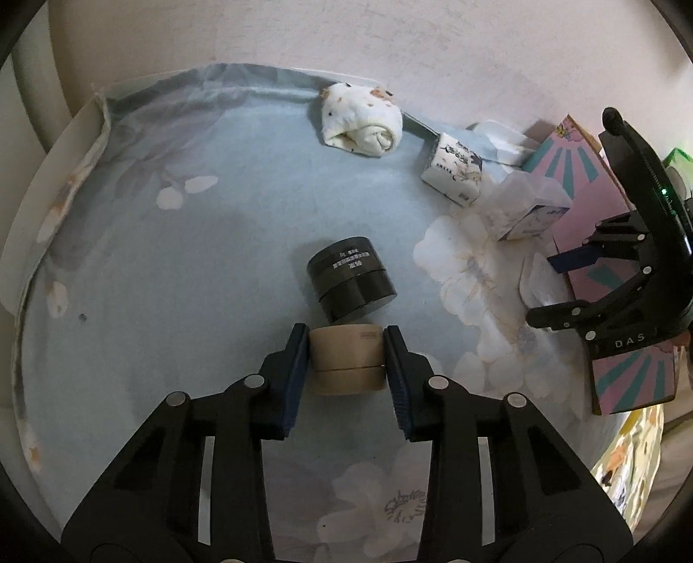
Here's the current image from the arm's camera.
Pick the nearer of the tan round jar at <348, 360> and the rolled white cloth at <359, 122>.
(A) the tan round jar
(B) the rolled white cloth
(A)
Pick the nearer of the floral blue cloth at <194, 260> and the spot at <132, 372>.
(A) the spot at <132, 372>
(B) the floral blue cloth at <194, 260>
(A)
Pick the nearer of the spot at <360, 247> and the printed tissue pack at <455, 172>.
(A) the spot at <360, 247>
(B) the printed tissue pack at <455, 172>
(A)
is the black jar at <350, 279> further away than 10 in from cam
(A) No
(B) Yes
(A)
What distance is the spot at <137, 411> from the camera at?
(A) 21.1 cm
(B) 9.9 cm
(B)
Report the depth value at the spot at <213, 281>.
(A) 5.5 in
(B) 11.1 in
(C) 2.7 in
(A)
